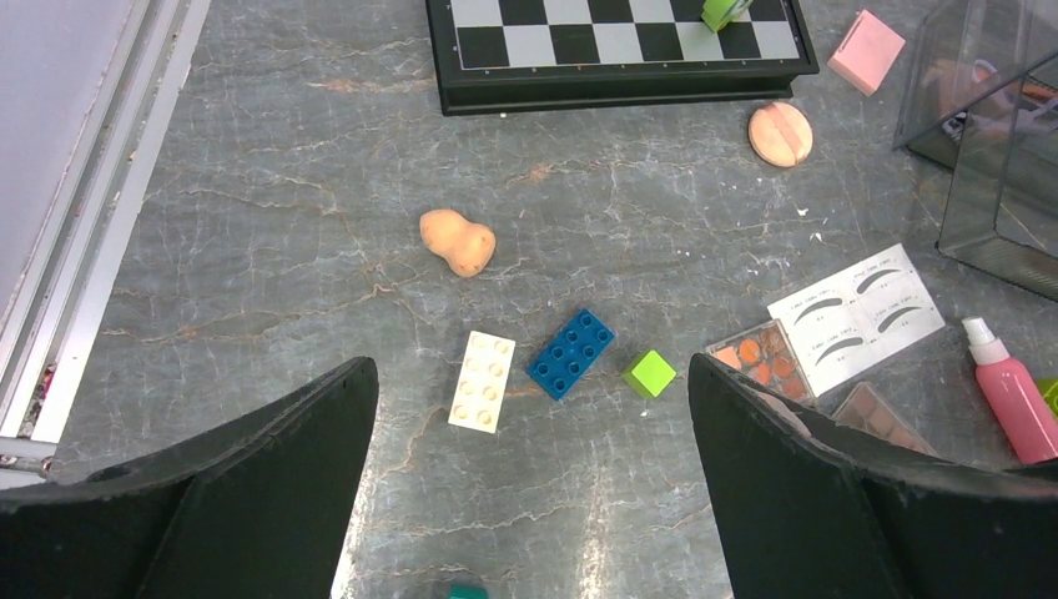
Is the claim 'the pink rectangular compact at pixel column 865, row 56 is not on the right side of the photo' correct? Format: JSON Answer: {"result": "no"}
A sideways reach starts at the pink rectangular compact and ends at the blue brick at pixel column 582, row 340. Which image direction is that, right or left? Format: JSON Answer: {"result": "left"}
